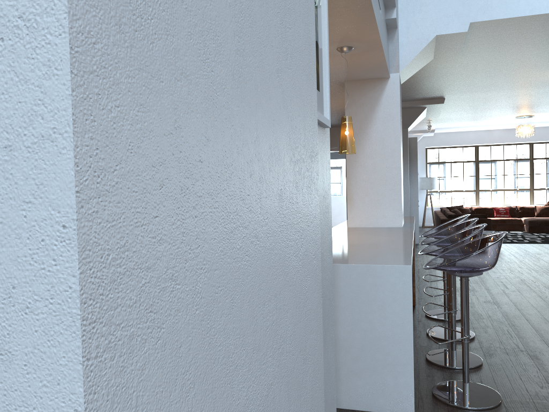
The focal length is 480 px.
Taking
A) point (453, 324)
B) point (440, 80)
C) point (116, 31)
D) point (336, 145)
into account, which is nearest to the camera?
point (116, 31)

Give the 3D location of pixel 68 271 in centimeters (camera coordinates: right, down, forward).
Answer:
(-10, 3, 23)

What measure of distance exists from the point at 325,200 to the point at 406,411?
1871 mm

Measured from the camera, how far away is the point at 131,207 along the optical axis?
27 centimetres

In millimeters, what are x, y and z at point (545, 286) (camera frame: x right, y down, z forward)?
(3422, 1012, 6003)

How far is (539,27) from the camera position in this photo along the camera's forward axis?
5.15 m

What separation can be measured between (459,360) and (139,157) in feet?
12.2

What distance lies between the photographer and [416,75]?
7233mm

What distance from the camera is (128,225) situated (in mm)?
271

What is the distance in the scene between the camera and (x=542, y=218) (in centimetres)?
1288

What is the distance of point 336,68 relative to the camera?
474cm

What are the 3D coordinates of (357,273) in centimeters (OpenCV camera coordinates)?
(48, 39, 276)

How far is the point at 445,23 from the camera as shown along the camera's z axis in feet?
16.4

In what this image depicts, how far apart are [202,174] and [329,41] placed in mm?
3778

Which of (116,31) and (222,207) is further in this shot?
(222,207)

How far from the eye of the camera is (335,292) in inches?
110

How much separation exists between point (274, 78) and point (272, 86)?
0.04 ft

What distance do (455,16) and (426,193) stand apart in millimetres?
11179

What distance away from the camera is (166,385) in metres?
0.31

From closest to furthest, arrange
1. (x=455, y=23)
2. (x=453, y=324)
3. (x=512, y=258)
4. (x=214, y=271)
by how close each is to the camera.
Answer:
1. (x=214, y=271)
2. (x=453, y=324)
3. (x=455, y=23)
4. (x=512, y=258)

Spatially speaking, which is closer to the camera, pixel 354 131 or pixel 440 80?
pixel 354 131

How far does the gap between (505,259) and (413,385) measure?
640cm

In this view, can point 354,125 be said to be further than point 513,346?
Yes
